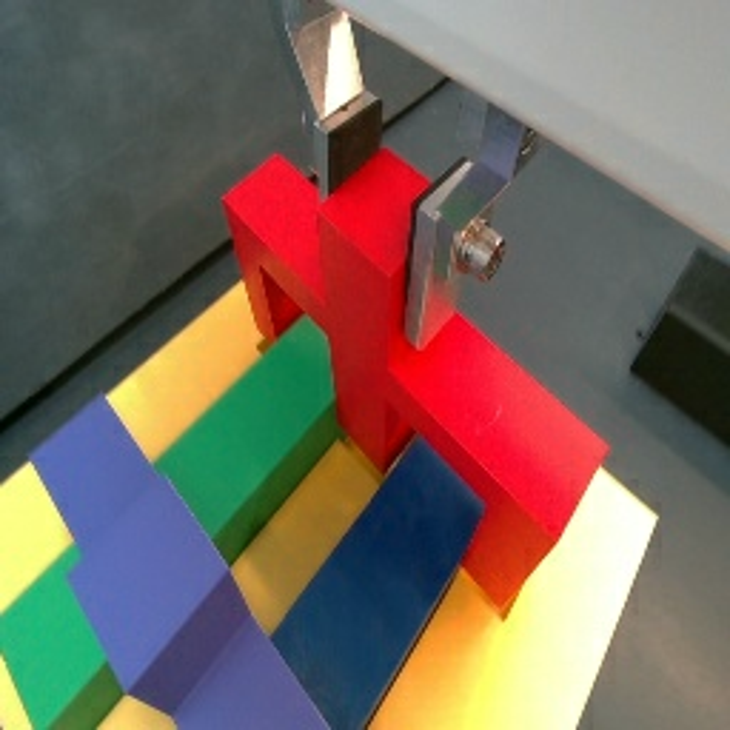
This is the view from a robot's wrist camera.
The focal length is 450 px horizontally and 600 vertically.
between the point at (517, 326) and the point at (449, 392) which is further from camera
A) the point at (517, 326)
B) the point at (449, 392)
A
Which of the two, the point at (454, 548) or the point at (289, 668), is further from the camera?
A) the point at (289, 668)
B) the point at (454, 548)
B
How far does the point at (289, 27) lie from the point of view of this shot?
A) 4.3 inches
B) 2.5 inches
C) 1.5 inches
A
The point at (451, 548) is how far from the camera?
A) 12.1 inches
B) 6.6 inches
B
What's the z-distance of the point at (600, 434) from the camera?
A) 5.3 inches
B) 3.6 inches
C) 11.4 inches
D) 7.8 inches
C
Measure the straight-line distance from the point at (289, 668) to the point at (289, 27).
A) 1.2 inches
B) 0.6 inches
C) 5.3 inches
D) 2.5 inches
C
